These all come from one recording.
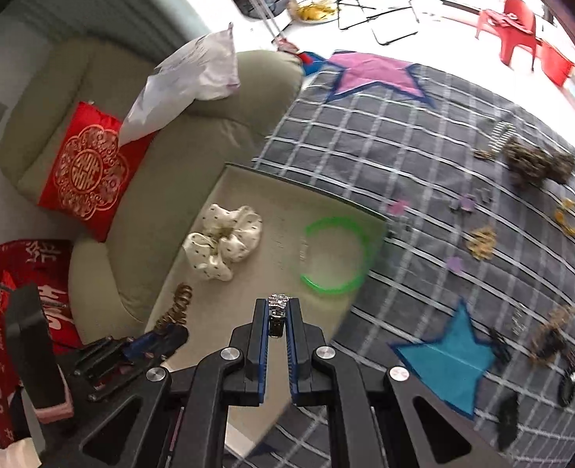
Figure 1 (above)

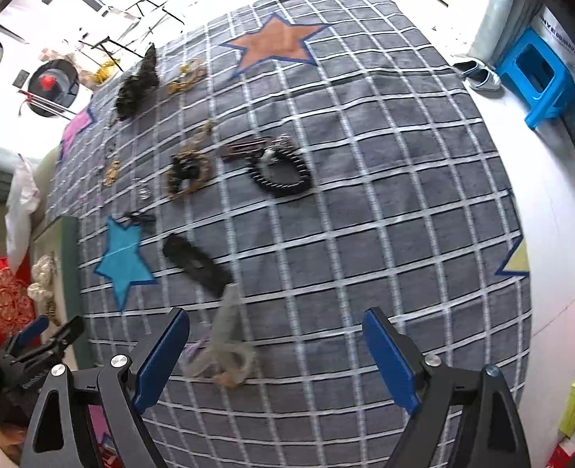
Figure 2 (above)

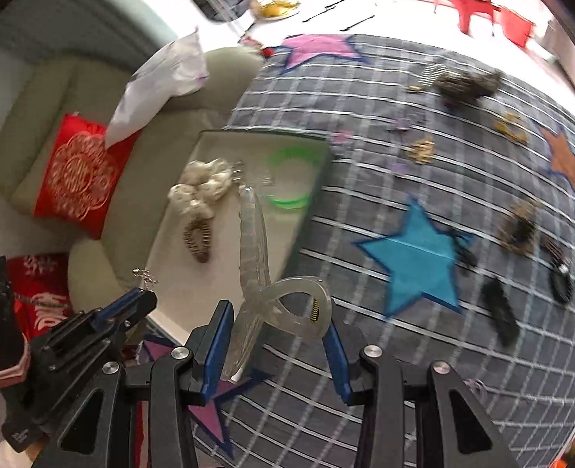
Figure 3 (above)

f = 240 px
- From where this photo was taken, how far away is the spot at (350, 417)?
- 202 mm
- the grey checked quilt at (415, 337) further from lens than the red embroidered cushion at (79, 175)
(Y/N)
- N
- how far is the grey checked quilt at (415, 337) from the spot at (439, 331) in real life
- 27 mm
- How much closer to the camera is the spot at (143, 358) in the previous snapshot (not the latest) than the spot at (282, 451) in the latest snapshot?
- 144 mm
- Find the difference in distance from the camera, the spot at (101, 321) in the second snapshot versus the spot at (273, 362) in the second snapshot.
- 58 mm
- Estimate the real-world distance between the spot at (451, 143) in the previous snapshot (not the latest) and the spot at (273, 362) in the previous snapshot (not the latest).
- 262 mm
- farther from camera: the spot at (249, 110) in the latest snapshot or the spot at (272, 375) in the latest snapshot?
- The spot at (249, 110) in the latest snapshot
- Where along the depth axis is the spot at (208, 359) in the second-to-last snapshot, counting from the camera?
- 186 mm
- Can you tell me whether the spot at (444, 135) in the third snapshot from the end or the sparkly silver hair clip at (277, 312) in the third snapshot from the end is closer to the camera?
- The sparkly silver hair clip at (277, 312) in the third snapshot from the end
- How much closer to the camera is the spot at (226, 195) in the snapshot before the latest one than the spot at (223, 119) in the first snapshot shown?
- 278 mm
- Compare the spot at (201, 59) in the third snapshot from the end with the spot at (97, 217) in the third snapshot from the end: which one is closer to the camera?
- The spot at (201, 59) in the third snapshot from the end
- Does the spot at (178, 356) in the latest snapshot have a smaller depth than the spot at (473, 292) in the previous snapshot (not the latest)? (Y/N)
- Y
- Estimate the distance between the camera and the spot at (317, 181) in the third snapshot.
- 254 mm
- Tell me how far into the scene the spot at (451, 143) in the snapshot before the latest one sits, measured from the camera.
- 180 mm
